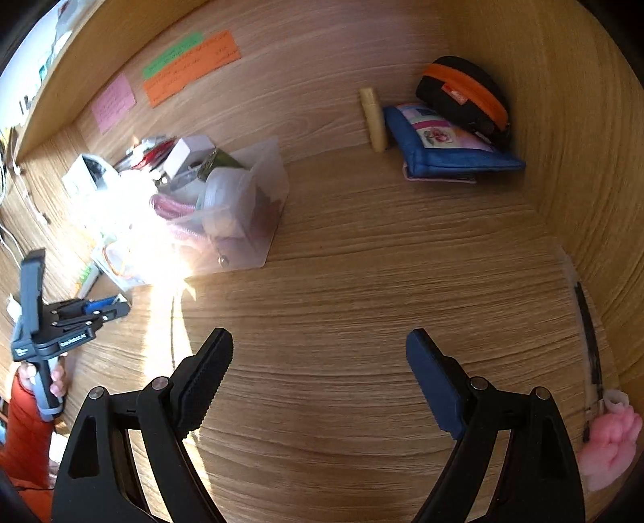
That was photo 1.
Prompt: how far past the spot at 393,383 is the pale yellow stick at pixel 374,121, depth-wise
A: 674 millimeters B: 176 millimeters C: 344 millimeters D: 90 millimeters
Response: B

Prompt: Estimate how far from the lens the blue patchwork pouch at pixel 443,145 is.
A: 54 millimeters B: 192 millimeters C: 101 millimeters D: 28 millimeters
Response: B

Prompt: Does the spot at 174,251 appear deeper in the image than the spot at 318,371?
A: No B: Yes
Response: B

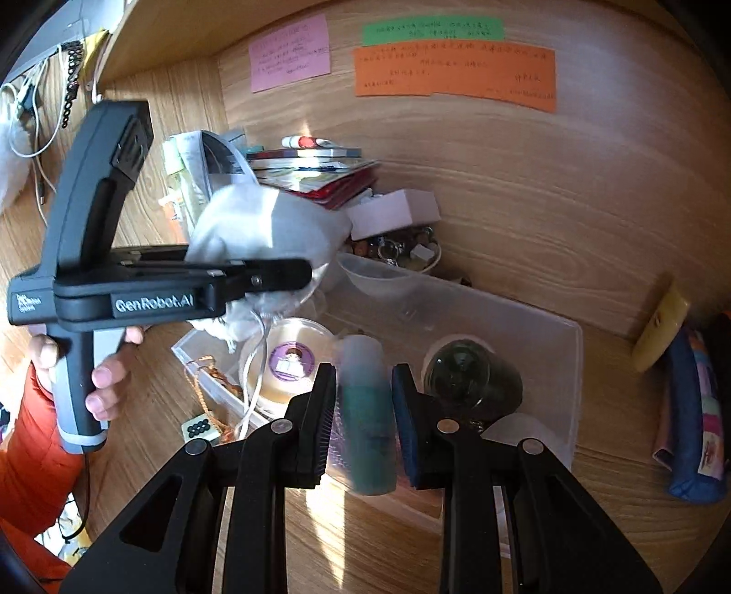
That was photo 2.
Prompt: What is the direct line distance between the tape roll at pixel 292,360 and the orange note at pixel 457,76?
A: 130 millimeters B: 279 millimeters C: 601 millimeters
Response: B

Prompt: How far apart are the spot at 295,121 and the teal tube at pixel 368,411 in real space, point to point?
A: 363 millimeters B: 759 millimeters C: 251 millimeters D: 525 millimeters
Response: A

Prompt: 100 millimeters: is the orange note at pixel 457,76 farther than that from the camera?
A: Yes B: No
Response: A

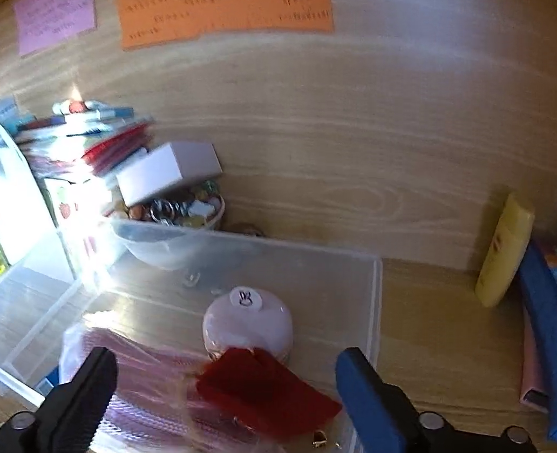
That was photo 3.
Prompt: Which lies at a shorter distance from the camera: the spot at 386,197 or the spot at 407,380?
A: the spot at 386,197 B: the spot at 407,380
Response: B

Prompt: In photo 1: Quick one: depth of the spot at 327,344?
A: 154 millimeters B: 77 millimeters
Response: A

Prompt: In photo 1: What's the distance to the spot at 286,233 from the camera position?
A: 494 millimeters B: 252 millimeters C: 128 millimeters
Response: B

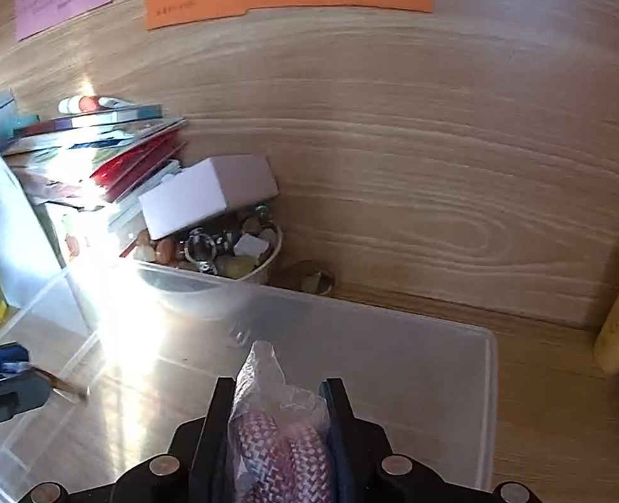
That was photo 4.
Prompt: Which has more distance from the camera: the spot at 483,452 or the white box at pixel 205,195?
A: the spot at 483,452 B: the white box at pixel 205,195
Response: B

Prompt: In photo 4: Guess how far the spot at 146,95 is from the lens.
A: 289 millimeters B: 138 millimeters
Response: A

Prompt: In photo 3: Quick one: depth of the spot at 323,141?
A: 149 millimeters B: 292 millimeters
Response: B

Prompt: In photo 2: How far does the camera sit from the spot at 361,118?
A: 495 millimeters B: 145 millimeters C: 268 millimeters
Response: C

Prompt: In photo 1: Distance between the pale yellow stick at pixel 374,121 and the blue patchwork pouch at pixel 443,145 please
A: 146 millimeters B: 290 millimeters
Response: A

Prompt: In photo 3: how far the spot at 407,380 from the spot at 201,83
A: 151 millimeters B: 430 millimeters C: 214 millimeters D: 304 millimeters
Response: D

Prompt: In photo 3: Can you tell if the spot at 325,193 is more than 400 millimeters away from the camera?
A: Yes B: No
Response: B

